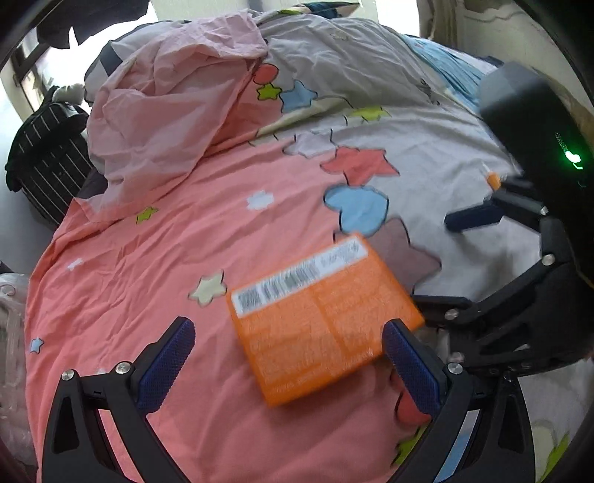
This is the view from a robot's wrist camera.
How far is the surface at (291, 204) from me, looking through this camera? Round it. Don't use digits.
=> twenty-one centimetres
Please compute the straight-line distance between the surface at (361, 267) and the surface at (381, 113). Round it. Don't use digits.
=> twenty-eight centimetres
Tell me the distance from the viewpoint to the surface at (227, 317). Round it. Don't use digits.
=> sixteen centimetres
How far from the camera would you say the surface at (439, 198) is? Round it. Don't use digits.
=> eighteen centimetres
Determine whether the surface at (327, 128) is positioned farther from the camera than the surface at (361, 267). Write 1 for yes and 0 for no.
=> 1
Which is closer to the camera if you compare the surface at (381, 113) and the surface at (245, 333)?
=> the surface at (245, 333)
